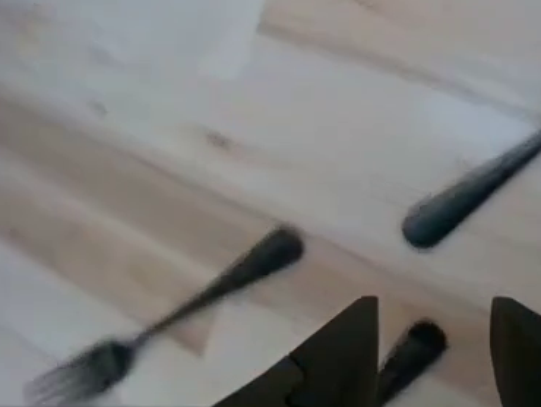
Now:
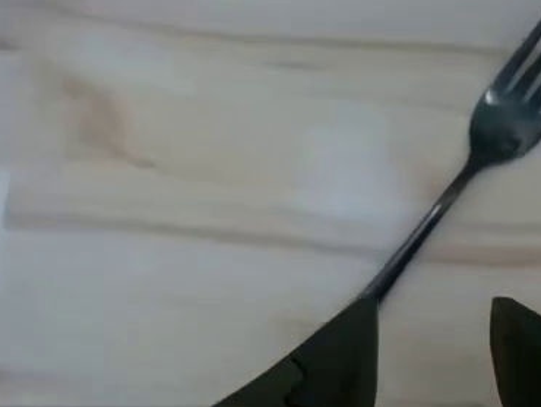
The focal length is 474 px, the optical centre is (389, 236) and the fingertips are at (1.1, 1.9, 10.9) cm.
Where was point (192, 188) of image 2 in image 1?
[402, 33]
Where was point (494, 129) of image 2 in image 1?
out of view
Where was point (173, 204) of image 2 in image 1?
[384, 43]
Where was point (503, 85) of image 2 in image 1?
out of view
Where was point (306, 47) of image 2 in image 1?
out of view
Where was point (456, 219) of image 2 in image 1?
out of view
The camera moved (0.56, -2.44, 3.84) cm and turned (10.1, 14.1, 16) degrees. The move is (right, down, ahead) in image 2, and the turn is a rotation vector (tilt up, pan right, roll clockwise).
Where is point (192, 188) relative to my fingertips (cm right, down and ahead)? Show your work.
Same point in image 1: (402, 33)
Lens distortion: small
Corrected for the turn = (402, 33) rotated by (-10.1, -14.1, -16) degrees = (243, 140)
Parallax in x = 243 − 192 = 51 px
Pixels from centre = 243 − 389 = -146 px
Depth = (focal length × move right − pixels from centre × move ahead) / parallax = (474 × 0.56 − (-146) × 3.84) / 51 = (265.44 − (-560.64)) / 51 = 826.08 / 51 = 16.2 cm
Right of the camera = (x − centre x) × depth / focal length = (192 − 389) × 16.2 / 474 = -6.7 cm
Down from the camera = (y − centre y) × depth / focal length = (188 − 236) × 16.2 / 474 = -1.6 cm
Offset = (right, down, depth) − fingertips = (-6.7, -1.6, 16.2) − (1.1, 1.9, 10.9) = (-7.8, -3.5, 5.3) cm
Between the fingers? no
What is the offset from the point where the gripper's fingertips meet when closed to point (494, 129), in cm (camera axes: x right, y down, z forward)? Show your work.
Same point in image 1: out of view, so can't triangulate
Depth by eye ≈ 14.8 cm
Right of the camera = (x − centre x) × depth / focal length = (494 − 389) × 14.8 / 474 = 3.3 cm
Down from the camera = (y − centre y) × depth / focal length = (129 − 236) × 14.8 / 474 = -3.3 cm
Offset = (right, down, depth) − fingertips = (3.3, -3.3, 14.8) − (1.1, 1.9, 10.9) = (2.2, -5.2, 3.9) cm
Between the fingers? no
